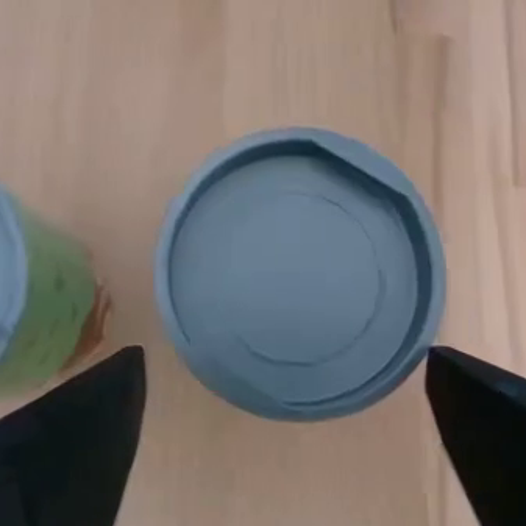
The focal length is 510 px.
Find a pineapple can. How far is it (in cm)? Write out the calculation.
Position in the image: (297, 275)
Edges: (298, 128), (298, 420)
Apparent span = 420 − 128 = 292 px
Physical span ≈ 6.4 cm
Depth = focal length × physical span / apparent span = 510 × 6.4 / 292 = 11.2 cm
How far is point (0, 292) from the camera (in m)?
0.12
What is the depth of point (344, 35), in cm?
26.4
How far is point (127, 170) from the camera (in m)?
0.25
